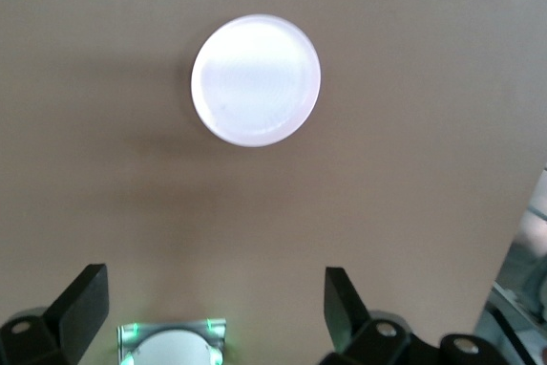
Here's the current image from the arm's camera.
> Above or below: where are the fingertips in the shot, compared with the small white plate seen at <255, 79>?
below
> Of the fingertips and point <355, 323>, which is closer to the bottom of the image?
point <355, 323>
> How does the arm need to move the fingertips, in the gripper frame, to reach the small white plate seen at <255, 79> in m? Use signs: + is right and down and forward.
(0.031, -0.105, 0.386)
